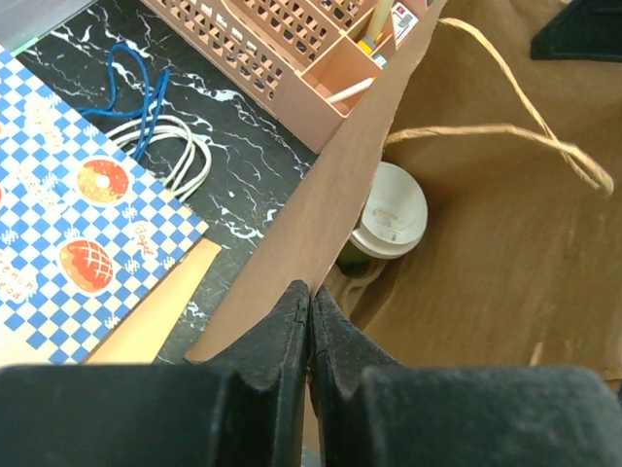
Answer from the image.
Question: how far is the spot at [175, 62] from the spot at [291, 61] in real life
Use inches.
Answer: Roughly 5.4 inches in a straight line.

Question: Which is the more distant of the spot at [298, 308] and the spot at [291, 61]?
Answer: The spot at [291, 61] is further.

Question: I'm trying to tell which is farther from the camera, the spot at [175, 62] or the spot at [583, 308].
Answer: That's the spot at [175, 62].

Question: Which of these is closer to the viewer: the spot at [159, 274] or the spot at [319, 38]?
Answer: Should be the spot at [159, 274].

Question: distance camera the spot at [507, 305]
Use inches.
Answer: The spot at [507, 305] sits about 11.2 inches away.

